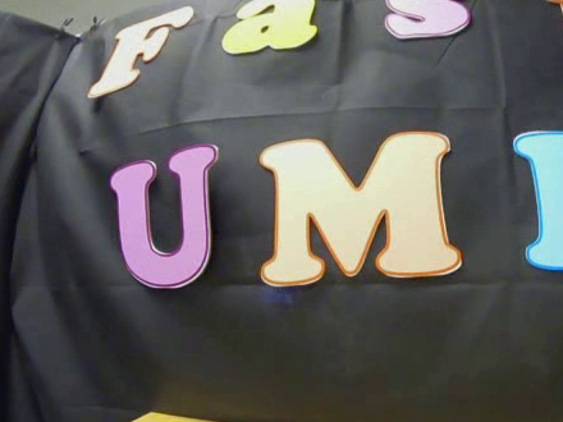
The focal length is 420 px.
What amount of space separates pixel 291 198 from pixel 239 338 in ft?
1.094

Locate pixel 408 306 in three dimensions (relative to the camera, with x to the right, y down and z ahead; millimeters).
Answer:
(233, 197, 716)

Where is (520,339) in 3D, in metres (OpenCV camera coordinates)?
(0.436, 0.258, 0.634)

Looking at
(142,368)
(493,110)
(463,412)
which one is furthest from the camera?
(142,368)

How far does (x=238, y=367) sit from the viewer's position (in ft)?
2.651

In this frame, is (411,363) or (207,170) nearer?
(411,363)

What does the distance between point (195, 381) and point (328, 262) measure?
0.429 m

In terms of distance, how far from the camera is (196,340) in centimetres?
84.9

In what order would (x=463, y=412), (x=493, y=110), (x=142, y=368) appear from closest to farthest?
(x=463, y=412) → (x=493, y=110) → (x=142, y=368)

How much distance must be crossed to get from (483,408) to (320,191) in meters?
0.581

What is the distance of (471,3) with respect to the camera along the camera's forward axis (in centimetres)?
87.4

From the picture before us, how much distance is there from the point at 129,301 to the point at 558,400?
98.5cm

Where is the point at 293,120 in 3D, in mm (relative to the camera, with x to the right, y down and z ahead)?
(17, -226, 901)

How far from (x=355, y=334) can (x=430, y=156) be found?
0.424 metres

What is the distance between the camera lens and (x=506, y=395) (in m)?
0.616

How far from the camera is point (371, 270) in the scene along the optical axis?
756mm

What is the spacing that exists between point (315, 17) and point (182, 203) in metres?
0.623

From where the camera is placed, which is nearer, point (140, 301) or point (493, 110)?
point (493, 110)

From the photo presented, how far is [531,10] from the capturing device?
82.4cm

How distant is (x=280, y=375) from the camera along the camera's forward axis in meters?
0.774

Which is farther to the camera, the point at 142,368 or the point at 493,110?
the point at 142,368

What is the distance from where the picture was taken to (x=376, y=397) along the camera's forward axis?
2.302 ft

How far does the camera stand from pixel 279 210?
0.831 m
